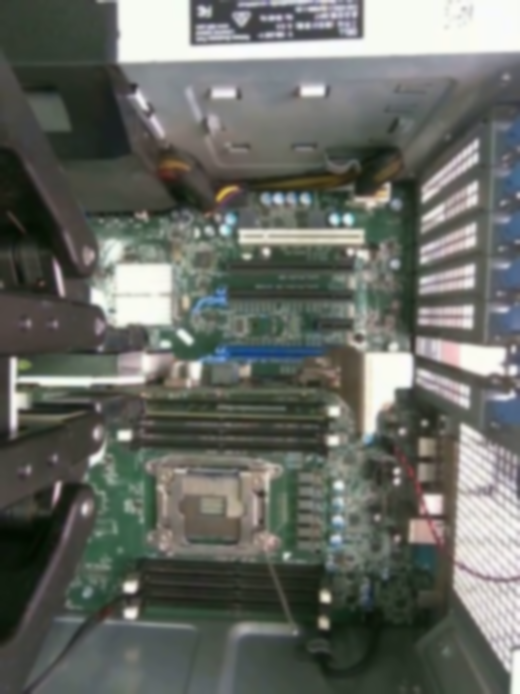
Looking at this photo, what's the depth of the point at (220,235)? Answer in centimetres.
Approx. 30.5 centimeters.
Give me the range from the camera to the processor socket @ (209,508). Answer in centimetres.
Approx. 31.8 centimeters.
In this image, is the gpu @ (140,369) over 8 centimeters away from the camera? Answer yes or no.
Yes.
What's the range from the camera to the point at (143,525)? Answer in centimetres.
Approx. 32.3 centimeters.
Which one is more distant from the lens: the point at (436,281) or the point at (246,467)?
The point at (246,467).
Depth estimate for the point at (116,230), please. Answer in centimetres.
Approx. 30.8 centimeters.
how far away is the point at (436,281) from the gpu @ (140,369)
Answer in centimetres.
Approx. 19.6 centimeters.
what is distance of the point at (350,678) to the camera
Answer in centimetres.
Approx. 27.8 centimeters.
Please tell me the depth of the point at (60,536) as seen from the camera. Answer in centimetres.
Approx. 9.2 centimeters.
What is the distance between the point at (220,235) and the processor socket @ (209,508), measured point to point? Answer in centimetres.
Approx. 20.0 centimeters.
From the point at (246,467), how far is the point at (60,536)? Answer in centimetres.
Approx. 23.0 centimeters.
